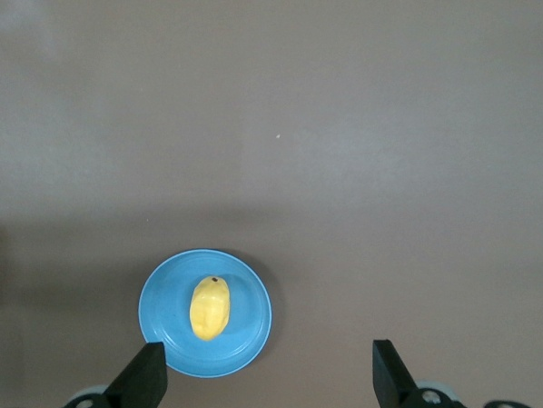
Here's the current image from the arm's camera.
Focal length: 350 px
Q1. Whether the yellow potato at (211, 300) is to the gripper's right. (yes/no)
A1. No.

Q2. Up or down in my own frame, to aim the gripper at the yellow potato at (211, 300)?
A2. Down.

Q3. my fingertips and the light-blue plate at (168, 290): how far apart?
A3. Approx. 0.413 metres.

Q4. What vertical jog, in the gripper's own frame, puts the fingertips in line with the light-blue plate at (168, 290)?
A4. Down 0.090 metres.

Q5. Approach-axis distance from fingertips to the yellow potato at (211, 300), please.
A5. Approx. 0.306 metres.

